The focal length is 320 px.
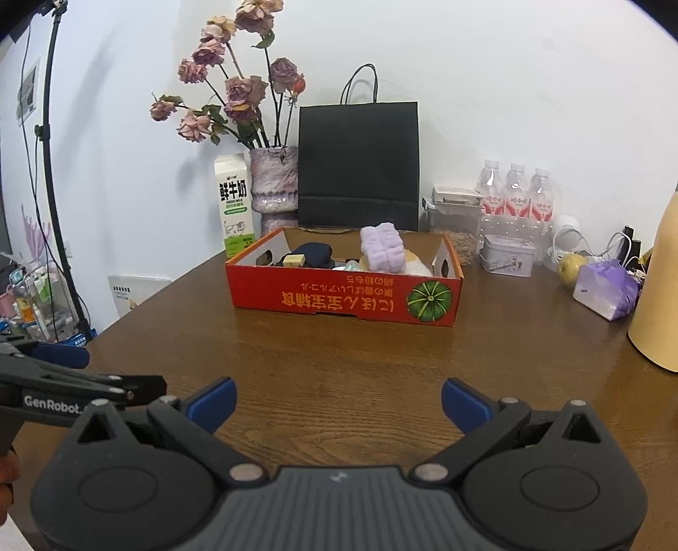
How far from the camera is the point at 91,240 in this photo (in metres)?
1.035

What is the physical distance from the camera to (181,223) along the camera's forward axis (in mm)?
880

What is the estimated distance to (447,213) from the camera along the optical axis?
1.822 feet

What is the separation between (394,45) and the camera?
525 millimetres

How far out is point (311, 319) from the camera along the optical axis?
0.428m

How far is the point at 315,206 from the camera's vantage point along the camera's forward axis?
64.2 cm

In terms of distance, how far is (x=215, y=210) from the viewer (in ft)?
2.724

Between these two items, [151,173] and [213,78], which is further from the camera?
[151,173]

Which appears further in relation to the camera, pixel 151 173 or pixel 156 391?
pixel 151 173

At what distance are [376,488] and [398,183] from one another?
594 mm

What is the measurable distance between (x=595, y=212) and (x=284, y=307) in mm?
755

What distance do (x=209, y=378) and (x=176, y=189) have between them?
76.4 centimetres

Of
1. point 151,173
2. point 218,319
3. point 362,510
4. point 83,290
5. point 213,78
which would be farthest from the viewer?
point 83,290

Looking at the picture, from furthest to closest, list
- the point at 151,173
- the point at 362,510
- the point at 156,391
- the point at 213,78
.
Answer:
the point at 151,173, the point at 213,78, the point at 156,391, the point at 362,510

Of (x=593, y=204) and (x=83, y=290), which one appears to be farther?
(x=83, y=290)

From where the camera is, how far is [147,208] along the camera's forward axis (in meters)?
0.886

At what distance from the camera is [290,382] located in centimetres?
31.6

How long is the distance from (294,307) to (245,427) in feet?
0.686

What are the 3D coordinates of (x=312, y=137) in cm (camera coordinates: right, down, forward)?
(-5.9, -34.6, 58.2)

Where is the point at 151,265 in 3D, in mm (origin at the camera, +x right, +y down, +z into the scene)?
(-688, -148, 991)

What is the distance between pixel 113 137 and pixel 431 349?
1216 mm

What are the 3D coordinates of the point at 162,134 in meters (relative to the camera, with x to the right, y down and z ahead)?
(-0.550, -0.528, 0.754)

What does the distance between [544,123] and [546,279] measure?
365 millimetres
